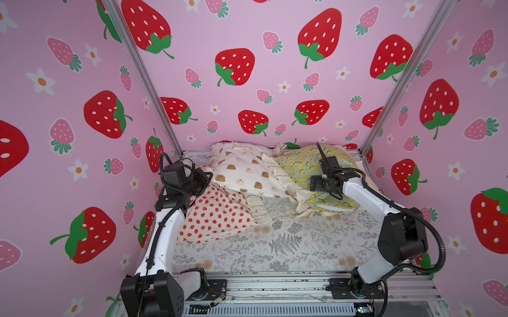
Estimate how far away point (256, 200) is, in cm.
100.4
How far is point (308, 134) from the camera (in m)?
1.199
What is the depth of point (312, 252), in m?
0.851
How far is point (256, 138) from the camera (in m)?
1.213
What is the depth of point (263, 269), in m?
0.809
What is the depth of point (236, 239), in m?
0.887
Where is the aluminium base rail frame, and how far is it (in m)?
(311, 289), 0.769 m
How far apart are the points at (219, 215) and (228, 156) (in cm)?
28.4
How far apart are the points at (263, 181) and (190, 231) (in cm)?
39.1
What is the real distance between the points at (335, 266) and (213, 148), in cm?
86.1
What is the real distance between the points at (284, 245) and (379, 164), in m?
0.712
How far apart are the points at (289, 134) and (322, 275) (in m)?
0.775
